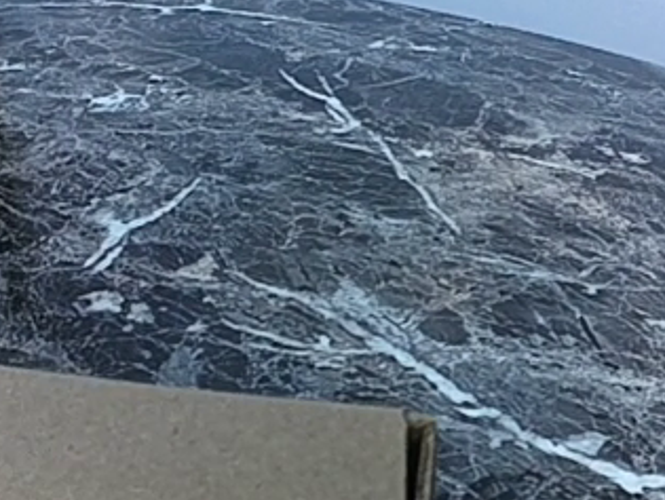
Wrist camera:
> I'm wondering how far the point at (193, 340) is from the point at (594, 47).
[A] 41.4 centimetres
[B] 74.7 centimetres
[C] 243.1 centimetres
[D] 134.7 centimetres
[A] 41.4 centimetres
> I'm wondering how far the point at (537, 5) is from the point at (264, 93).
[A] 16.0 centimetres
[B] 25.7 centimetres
[B] 25.7 centimetres
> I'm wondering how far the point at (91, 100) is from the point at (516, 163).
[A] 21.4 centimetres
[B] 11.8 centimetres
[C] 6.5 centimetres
[A] 21.4 centimetres
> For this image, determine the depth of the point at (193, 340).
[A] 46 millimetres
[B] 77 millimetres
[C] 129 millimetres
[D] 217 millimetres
[D] 217 millimetres
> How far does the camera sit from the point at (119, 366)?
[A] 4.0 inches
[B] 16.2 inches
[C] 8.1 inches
[C] 8.1 inches
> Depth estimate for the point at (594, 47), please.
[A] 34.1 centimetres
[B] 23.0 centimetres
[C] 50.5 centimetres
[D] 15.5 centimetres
[C] 50.5 centimetres
